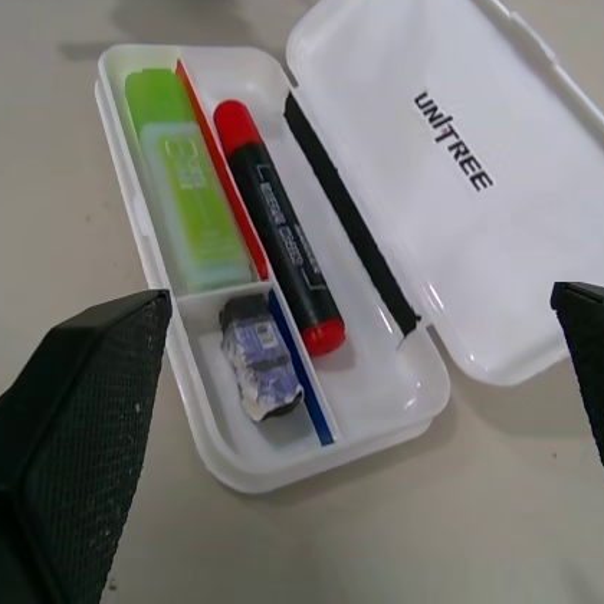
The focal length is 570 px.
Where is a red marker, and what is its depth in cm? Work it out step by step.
Position in the image: (279, 225)
Endpoints: (259, 235), (297, 218)
Size in pixels = √((297 − 259)² + (235 − 218)²) = 42 px
Real size ≈ 1.7 cm
Depth = focal length × real size ÷ size in pixels = 570 × 1.7 ÷ 42 = 23.1 cm
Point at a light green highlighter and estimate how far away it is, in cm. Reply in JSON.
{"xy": [186, 176], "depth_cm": 22.7}
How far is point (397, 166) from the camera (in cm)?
24.6
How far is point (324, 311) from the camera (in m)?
0.205
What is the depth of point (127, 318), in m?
0.084
